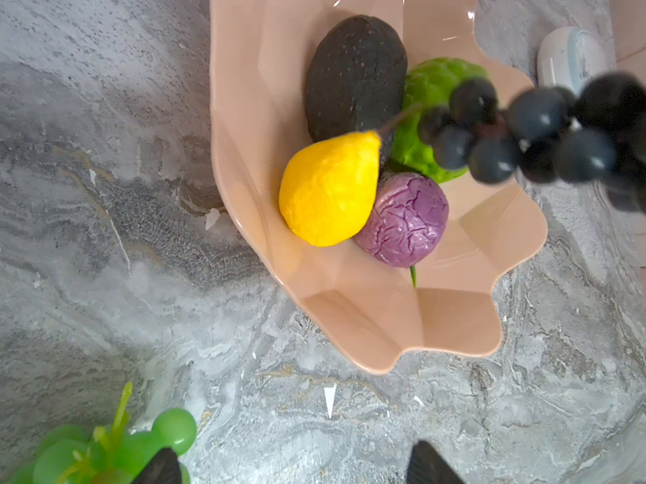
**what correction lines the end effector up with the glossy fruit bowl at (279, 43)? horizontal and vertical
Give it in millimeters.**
5 mm to the left, 100 mm up

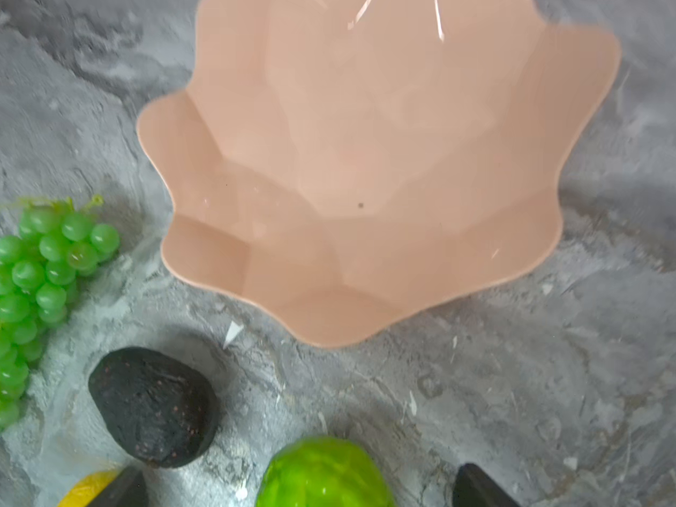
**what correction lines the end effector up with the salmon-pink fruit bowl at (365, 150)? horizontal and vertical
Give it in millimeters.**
51 mm to the right, 51 mm up

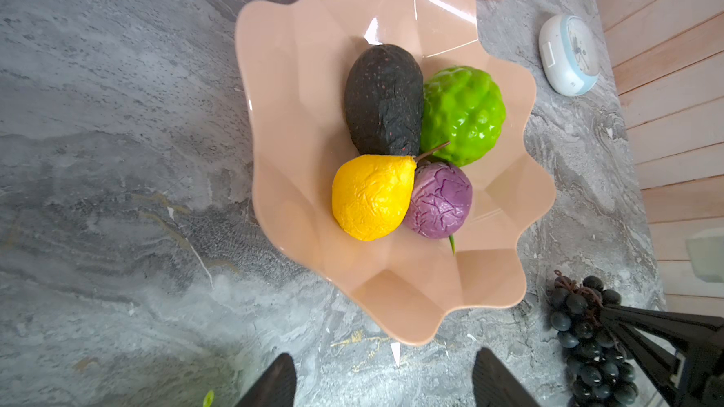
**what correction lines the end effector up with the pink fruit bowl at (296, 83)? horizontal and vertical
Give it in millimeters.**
55 mm to the left, 76 mm up

